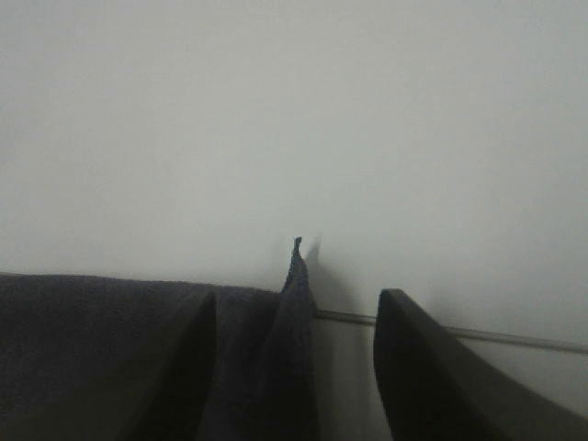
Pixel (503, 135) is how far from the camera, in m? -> around 0.162 m
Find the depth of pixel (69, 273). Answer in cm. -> around 18.6 cm
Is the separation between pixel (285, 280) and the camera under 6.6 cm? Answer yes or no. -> no
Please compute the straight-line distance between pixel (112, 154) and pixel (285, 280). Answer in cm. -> around 11.7 cm
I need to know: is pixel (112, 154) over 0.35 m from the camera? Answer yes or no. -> no
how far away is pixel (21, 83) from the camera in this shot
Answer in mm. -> around 279 mm
